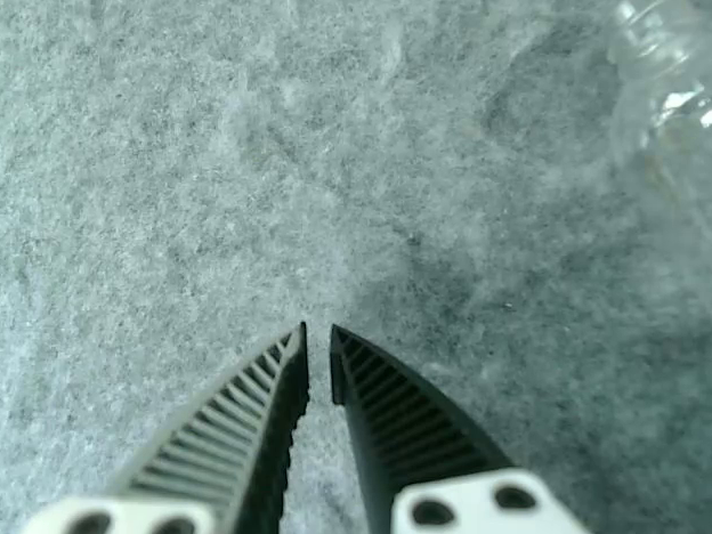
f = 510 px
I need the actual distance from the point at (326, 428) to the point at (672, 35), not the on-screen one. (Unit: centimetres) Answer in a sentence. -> The vector from the point at (326, 428) to the point at (672, 35) has a length of 13.1 cm.
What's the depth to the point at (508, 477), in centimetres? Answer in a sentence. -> The z-distance from the camera to the point at (508, 477) is 7.4 cm.
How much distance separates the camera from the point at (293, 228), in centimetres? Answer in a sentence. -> The point at (293, 228) sits 14.7 cm from the camera.
